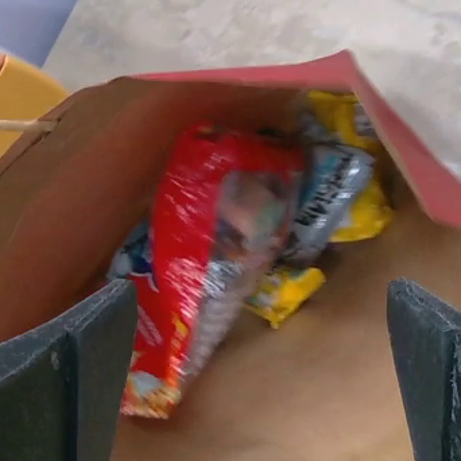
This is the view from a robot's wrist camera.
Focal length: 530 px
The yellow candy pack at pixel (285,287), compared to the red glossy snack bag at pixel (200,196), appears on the right side in the image.
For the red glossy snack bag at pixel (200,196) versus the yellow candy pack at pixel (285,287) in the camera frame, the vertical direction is up.
